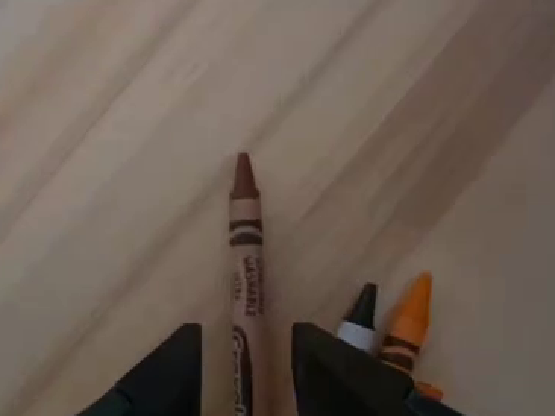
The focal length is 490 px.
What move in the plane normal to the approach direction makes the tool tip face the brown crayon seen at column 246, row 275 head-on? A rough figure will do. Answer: Left by 0 cm, then up by 1 cm
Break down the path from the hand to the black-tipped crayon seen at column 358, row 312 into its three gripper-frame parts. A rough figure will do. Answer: Right by 3 cm, then up by 0 cm, then forward by 1 cm
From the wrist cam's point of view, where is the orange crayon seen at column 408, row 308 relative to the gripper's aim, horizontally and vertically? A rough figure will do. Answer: Right by 4 cm, then up by 0 cm
